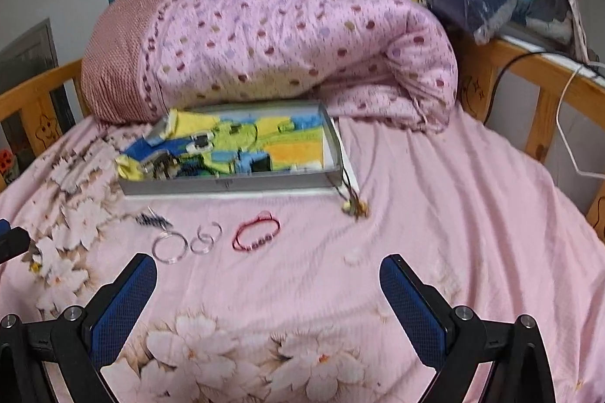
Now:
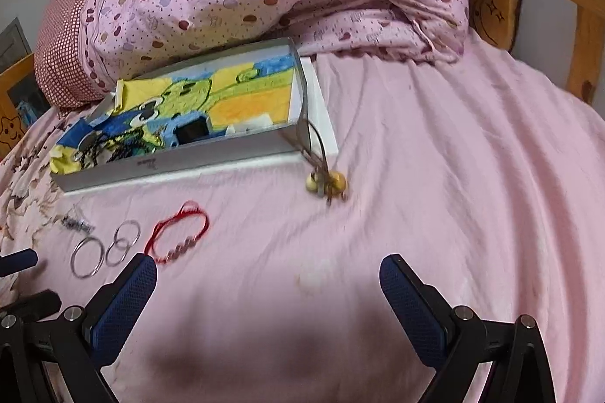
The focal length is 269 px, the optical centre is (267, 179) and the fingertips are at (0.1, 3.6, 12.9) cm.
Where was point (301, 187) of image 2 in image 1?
[338, 209]
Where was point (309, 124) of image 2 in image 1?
[344, 171]
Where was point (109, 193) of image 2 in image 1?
[181, 201]
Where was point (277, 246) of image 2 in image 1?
[329, 240]
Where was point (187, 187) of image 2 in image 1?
[258, 203]
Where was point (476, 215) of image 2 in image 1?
[444, 227]
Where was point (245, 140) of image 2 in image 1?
[302, 176]
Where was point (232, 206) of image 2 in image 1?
[295, 218]
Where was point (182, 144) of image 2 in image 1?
[254, 173]
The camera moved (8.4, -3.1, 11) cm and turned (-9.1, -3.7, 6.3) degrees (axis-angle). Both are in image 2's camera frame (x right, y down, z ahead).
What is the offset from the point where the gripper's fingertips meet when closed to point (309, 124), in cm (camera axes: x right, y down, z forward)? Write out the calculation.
In image 1: (344, 171)
Lens distortion: small
Corrected for the turn = (344, 171) rotated by (9.1, 3.7, -6.3) degrees = (361, 117)
Shift in x = 361 − 309 = 52 px
Pixels from centre = 361 − 267 = 94 px
Depth = (focal length × move right − pixels from centre × move ahead) ÷ shift = (269 × 8.4 − 94 × 11) ÷ 52 = (2259.6 − 1034) ÷ 52 = 1225.6 ÷ 52 = 23.6 cm
Right of the camera ≈ 3.8 cm
Down from the camera ≈ -5.0 cm
From the fingertips = (right, down, depth) − fingertips = (3.8, -5.0, 23.6) − (0.1, 3.6, 12.9) = (3.7, -8.6, 10.7) cm
Between the fingers? no
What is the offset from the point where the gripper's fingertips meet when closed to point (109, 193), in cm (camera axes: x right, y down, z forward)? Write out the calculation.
In image 1: (181, 201)
Lens distortion: too large to triangulate
Depth ≈ 26.7 cm
Right of the camera ≈ -18.1 cm
Down from the camera ≈ 1.5 cm
From the fingertips = (right, down, depth) − fingertips = (-18.1, 1.5, 26.7) − (0.1, 3.6, 12.9) = (-18.2, -2.1, 13.8) cm
Between the fingers? no
